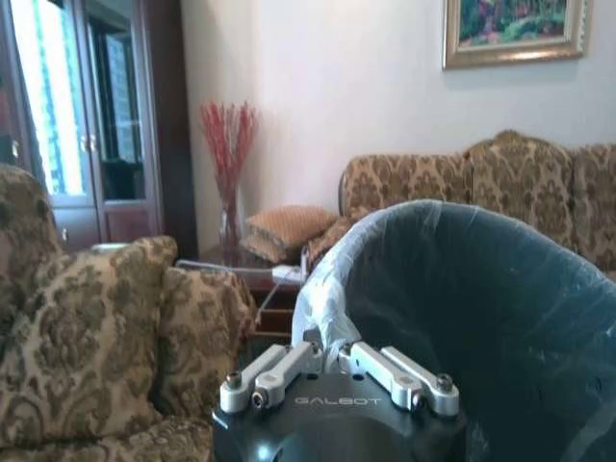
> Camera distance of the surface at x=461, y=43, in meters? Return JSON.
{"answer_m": 1.98}
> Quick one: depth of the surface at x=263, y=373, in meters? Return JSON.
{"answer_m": 0.14}
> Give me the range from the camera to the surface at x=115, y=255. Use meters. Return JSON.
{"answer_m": 0.85}
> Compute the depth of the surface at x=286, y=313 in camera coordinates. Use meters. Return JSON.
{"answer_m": 1.45}
